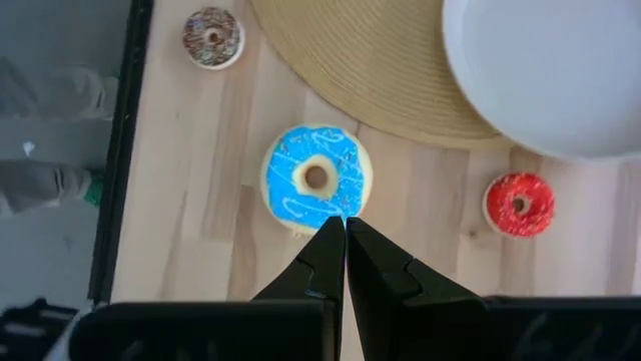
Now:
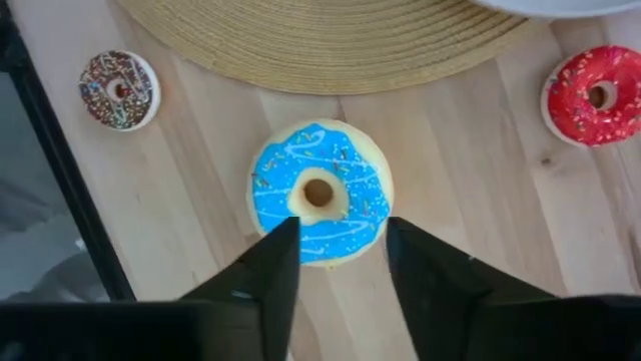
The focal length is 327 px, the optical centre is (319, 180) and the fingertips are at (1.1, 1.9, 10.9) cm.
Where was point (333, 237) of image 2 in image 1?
[313, 209]
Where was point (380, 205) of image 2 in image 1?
[355, 203]
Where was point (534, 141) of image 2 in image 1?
[470, 216]
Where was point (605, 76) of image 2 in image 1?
[526, 191]
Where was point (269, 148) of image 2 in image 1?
[301, 129]
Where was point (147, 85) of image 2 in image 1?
[236, 45]
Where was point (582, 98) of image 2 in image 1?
[509, 199]
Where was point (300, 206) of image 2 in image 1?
[300, 179]
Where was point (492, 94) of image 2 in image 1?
[458, 172]
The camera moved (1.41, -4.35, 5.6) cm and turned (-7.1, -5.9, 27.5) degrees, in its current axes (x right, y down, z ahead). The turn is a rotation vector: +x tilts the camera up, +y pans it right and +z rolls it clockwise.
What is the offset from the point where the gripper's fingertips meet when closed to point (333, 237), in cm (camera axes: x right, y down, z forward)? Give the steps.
In image 1: (313, 209)
Lens distortion: small
With the camera's turn undone = (313, 209) rotated by (7.1, 5.9, -27.5) degrees = (350, 161)
Shift in y = 161 - 237 = -76 px
Pixels from centre = 161 - 180 = -19 px
Depth = (focal length * move down - pixels from centre * move ahead) / shift = (327 * (-4.35) - (-19) * 5.6) / (-76) = (-1422.45 - (-106.4)) / (-76) = -1316.05 / (-76) = 17.3 cm
Right of the camera = (x - centre x) * depth / focal length = (333 - 319) * 17.3 / 327 = 0.7 cm
Down from the camera = (y - centre y) * depth / focal length = (237 - 180) * 17.3 / 327 = 3.0 cm
From the fingertips = (right, down, depth) - fingertips = (0.7, 3.0, 17.3) - (1.1, 1.9, 10.9) = (-0.4, 1.1, 6.4) cm
Is that point where the fingertips would close? no
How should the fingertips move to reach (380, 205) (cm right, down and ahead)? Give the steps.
In image 1: (355, 203)
Lens distortion: small
With the camera's turn undone = (355, 203) rotated by (7.1, 5.9, -27.5) degrees = (386, 136)
Shift in y = 136 - 205 = -69 px
Pixels from centre = 136 - 180 = -44 px
Depth = (focal length * move down - pixels from centre * move ahead) / shift = (327 * (-4.35) - (-44) * 5.6) / (-69) = (-1422.45 - (-246.4)) / (-69) = -1176.05 / (-69) = 17.0 cm
Right of the camera = (x - centre x) * depth / focal length = (380 - 319) * 17.0 / 327 = 3.2 cm
Down from the camera = (y - centre y) * depth / focal length = (205 - 180) * 17.0 / 327 = 1.3 cm
From the fingertips = (right, down, depth) - fingertips = (3.2, 1.3, 17.0) - (1.1, 1.9, 10.9) = (2.1, -0.6, 6.1) cm
Is that point where the fingertips would close? no
